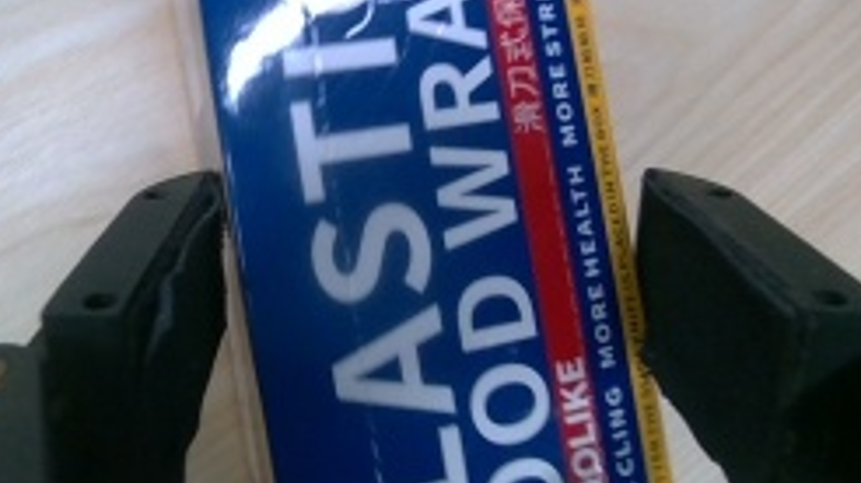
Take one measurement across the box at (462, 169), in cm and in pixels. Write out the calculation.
Real size: about 4.6 cm
Endpoints: (233, 209), (609, 144)
Apparent size = sqrt((609 - 233)^2 + (209 - 144)^2) = 382 px
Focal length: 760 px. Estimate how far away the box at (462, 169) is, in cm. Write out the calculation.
Depth = focal length * real size / apparent size = 760 * 4.6 / 382 = 9.2 cm
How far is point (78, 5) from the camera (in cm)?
13.0
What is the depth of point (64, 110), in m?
0.128
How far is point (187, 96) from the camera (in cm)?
13.4
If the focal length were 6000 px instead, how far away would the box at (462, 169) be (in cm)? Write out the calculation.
Depth = focal length * real size / apparent size = 6000 * 4.6 / 382 = 72.3 cm
